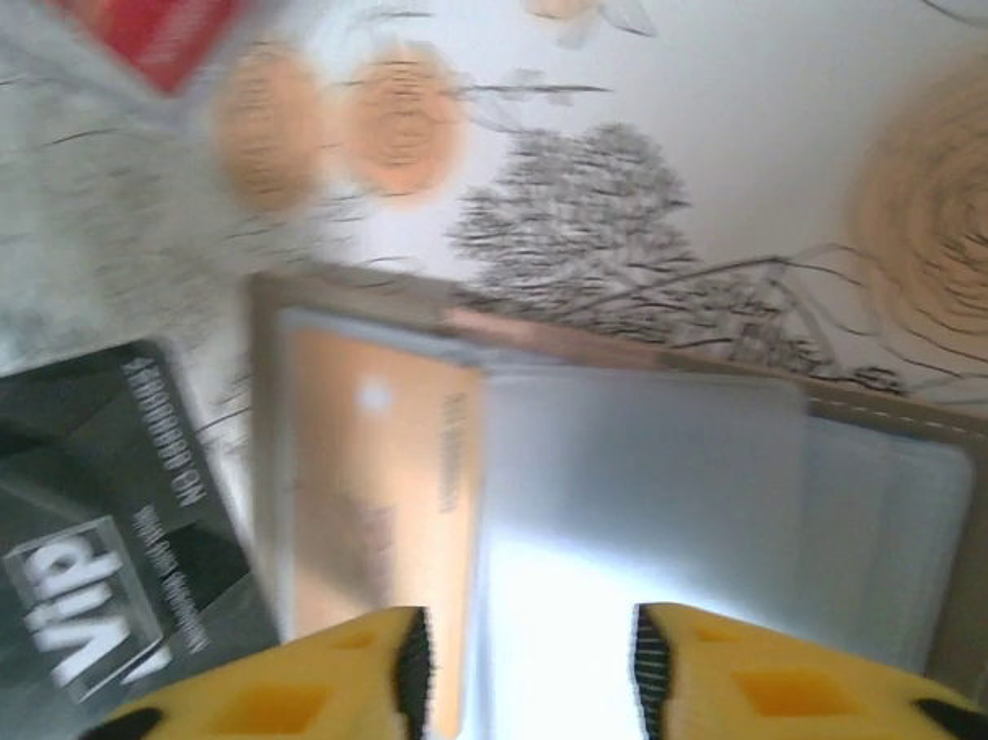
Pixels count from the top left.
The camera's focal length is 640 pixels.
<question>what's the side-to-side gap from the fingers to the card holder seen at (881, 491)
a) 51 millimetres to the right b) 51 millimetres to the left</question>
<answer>a</answer>
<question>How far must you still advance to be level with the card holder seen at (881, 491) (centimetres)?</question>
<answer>0.8 centimetres.</answer>
